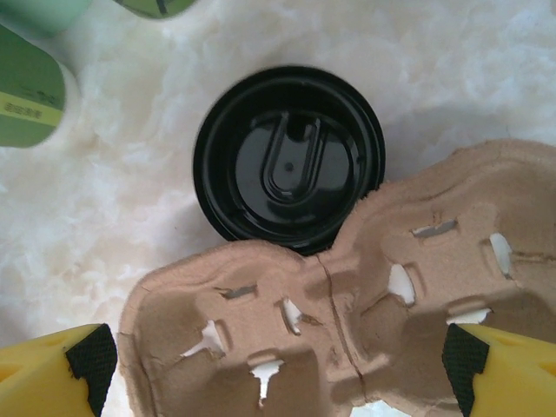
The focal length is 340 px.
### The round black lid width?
3.5 inches.

